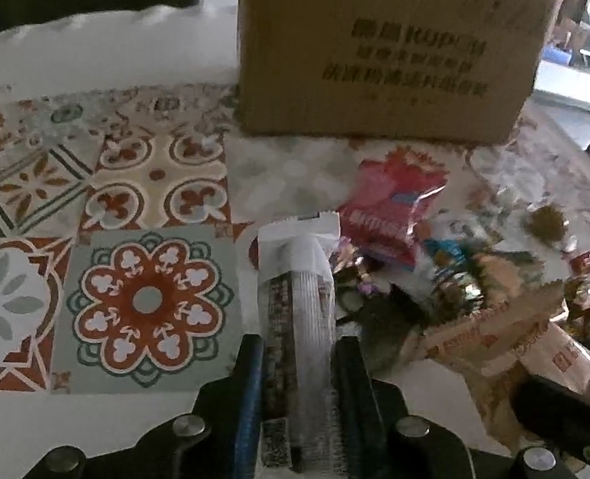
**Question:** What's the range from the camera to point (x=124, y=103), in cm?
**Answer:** About 32cm.

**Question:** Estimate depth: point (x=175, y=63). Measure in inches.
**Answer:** Somewhere near 15in.

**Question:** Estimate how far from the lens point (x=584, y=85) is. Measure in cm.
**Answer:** I'd say 206cm.

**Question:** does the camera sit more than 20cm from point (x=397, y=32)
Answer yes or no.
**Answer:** yes

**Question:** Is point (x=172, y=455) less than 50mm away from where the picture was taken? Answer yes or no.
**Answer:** no

